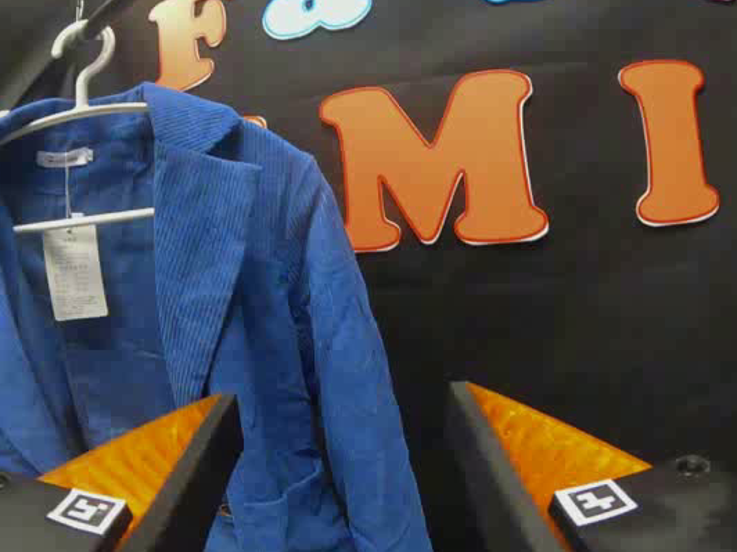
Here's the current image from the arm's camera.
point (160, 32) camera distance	925 millimetres
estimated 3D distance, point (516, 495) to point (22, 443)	361 millimetres
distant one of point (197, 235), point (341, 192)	point (341, 192)
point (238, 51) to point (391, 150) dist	471 millimetres
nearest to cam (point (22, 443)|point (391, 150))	point (22, 443)
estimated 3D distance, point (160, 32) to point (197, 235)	1029 millimetres
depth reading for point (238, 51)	850 millimetres
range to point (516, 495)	86 millimetres
